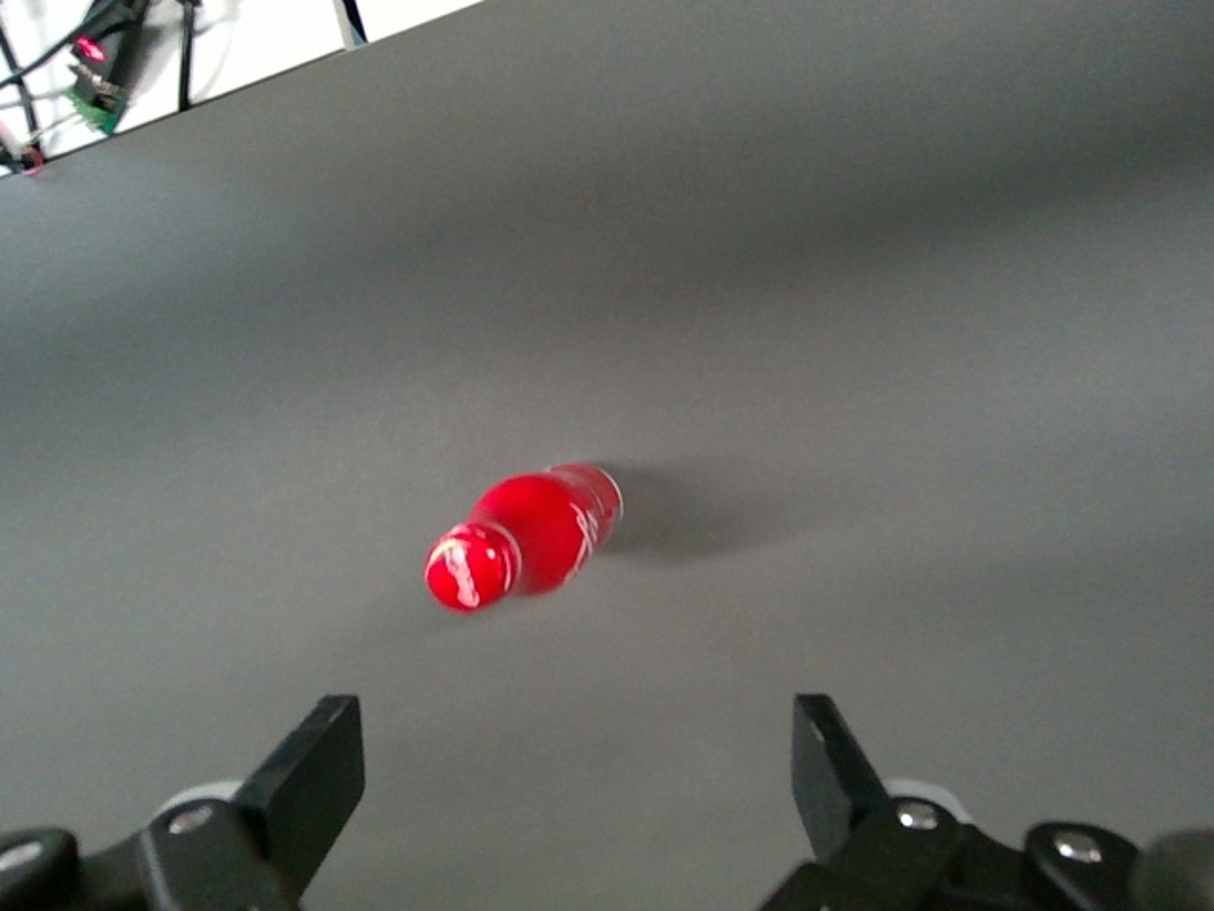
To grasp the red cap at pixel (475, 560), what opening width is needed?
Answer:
3.0cm.
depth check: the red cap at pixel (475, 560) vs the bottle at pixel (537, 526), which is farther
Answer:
The bottle.
